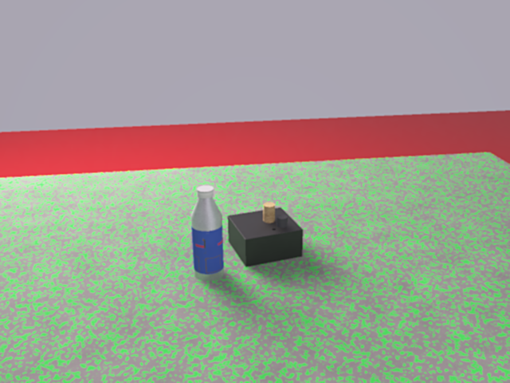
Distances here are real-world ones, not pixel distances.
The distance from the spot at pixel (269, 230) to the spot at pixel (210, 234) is 14.4 cm.
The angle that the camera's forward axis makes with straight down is 67°.
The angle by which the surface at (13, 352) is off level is 0°.
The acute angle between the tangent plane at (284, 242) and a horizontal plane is 90°.
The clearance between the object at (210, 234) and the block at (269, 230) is 4.5 cm.
